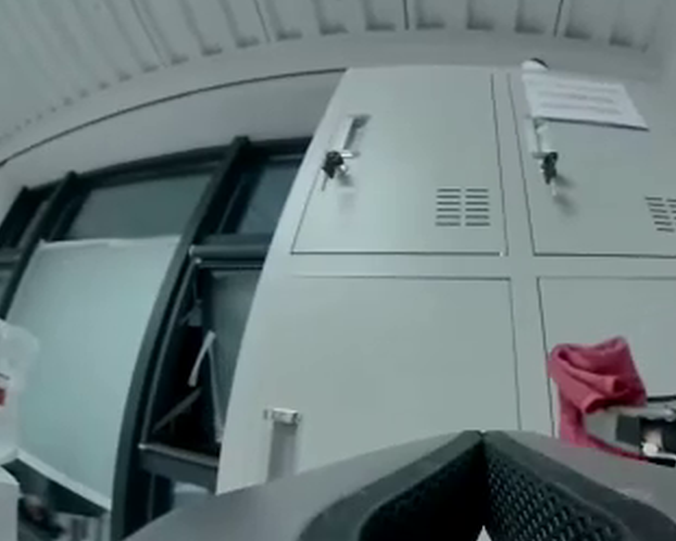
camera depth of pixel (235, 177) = 187.0 cm
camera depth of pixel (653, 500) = 4.0 cm
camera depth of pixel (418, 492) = 7.3 cm
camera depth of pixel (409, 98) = 53.2 cm
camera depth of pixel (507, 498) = 7.6 cm
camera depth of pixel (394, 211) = 40.9 cm
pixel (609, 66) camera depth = 97.9 cm
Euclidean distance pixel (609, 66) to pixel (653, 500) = 173.8 cm
